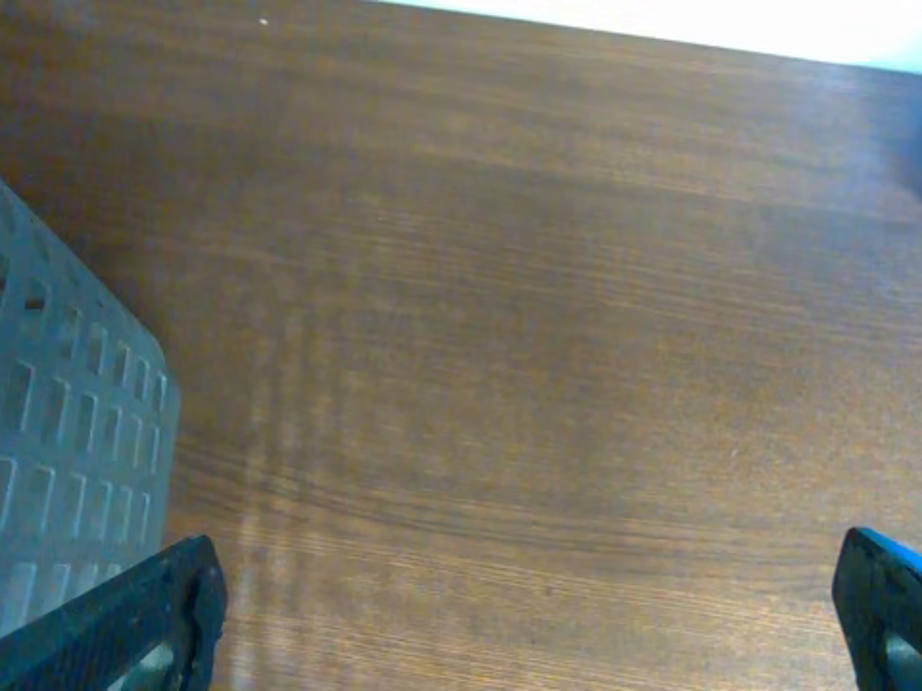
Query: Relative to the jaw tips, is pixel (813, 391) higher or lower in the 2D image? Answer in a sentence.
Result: Pixel (813, 391) is higher in the 2D image.
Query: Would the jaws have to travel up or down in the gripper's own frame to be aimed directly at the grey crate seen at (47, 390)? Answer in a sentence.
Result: To aim directly at the grey crate seen at (47, 390), the end effector must shift, in its own frame, down.
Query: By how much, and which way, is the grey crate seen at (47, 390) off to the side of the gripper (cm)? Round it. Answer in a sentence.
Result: Seen from the wrist camera, the grey crate is offset from the fingertips by 21 centimeters left.
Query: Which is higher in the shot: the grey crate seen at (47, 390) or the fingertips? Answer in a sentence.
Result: The grey crate seen at (47, 390) is higher in the shot.
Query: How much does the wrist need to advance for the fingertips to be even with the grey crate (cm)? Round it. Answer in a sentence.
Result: The forward distance from the fingertips along the approach axis to the grey crate is 16 centimeters.
